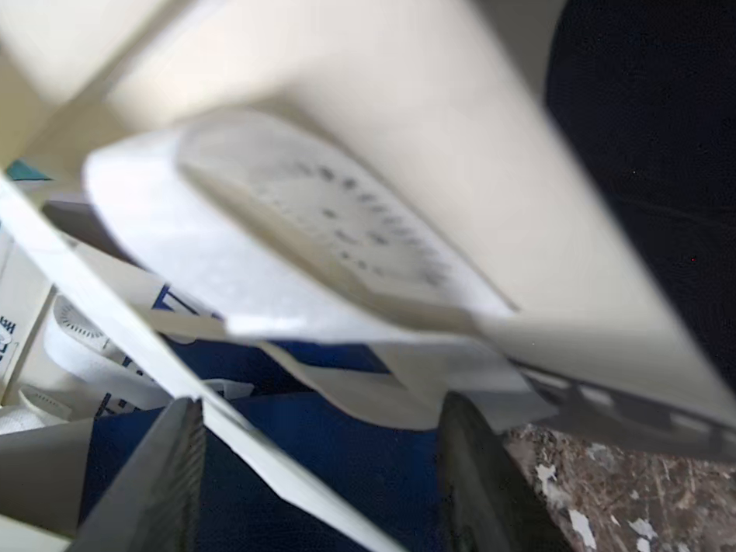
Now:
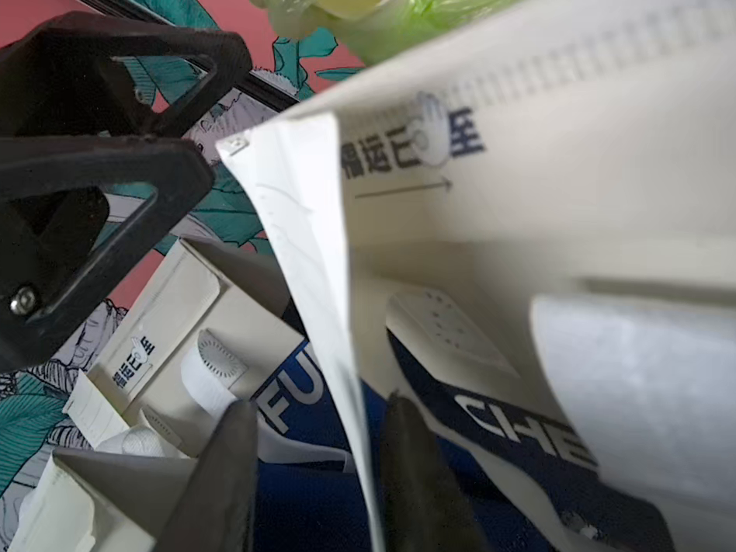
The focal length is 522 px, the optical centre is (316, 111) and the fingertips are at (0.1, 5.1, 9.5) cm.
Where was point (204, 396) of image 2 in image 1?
[72, 363]
